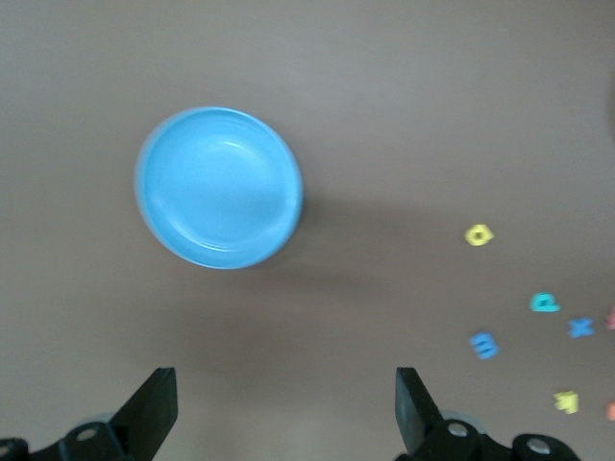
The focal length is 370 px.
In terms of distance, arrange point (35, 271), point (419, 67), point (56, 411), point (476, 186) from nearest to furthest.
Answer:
point (419, 67)
point (476, 186)
point (35, 271)
point (56, 411)

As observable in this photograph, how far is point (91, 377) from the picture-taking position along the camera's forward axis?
0.555 m

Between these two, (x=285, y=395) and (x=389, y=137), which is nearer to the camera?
(x=389, y=137)

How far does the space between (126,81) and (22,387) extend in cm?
48.6

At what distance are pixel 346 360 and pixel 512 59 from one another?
43.9 centimetres

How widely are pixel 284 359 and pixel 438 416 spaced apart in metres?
0.448

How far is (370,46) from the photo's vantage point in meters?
0.426

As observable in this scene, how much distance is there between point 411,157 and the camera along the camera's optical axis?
459mm

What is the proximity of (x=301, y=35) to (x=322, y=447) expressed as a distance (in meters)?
0.582

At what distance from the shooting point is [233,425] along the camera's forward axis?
1.873ft

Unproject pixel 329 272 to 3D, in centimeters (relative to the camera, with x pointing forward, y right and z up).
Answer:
(50.1, 2.5, -5.0)

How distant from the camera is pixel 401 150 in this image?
45.6 cm

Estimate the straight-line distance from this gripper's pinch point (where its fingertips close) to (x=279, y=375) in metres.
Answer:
0.408

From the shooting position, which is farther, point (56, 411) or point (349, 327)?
point (56, 411)

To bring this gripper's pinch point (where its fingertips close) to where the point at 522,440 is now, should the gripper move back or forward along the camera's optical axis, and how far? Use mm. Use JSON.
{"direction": "back", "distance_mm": 66}

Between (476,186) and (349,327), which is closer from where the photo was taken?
(476,186)

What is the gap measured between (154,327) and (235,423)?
0.196 meters

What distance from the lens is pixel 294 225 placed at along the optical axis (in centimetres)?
48.4

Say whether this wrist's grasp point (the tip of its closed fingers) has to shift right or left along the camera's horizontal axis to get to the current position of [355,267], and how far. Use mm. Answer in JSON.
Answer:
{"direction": "right", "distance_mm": 70}

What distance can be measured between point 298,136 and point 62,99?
29.1 centimetres

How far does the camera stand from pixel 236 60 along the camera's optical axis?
434 millimetres

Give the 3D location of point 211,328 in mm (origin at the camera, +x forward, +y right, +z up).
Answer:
(528, -140, -134)

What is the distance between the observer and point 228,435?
57.6 centimetres

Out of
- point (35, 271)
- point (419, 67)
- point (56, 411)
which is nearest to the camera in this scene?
point (419, 67)

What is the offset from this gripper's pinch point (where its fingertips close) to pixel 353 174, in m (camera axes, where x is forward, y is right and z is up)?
(0.301, 0.064, 0.138)

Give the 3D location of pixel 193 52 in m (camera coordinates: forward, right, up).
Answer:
(0.433, -0.137, 0.213)

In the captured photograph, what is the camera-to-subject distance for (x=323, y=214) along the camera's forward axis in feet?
1.576
